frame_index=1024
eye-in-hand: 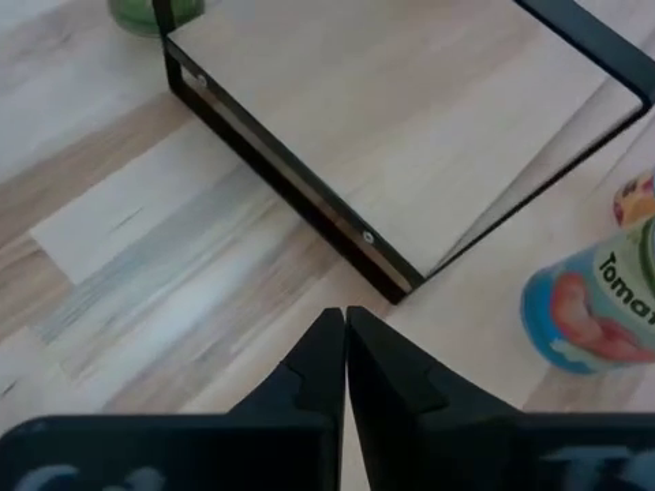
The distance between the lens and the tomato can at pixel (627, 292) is 0.204 m.
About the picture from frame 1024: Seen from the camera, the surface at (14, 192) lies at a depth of 0.244 m.
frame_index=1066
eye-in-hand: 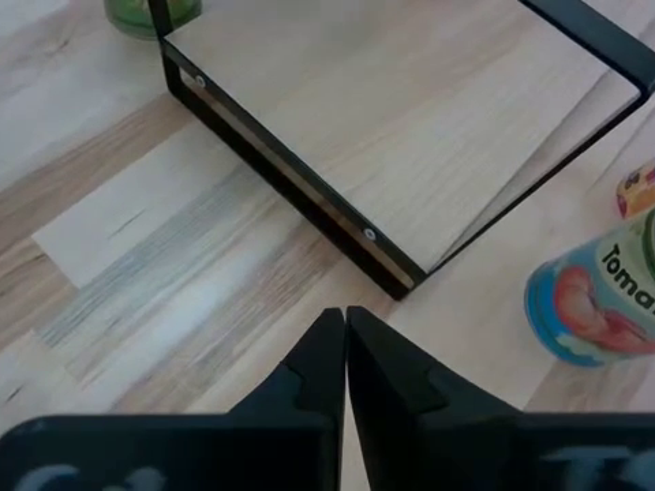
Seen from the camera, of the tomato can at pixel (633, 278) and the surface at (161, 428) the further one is the tomato can at pixel (633, 278).
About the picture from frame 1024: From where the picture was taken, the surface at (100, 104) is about 0.276 m away.
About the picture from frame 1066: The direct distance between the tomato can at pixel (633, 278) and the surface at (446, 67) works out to 0.160 m.
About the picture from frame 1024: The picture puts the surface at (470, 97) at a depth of 0.275 m.
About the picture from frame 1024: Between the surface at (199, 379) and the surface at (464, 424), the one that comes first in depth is the surface at (464, 424).
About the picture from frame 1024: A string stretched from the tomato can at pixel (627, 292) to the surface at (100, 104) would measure 0.310 m.
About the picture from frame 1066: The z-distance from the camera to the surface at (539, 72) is 0.291 m.
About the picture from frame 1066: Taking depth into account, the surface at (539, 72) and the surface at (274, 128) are 0.178 m apart.
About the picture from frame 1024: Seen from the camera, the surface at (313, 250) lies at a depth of 0.266 m.
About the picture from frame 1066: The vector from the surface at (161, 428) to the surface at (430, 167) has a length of 0.234 m.
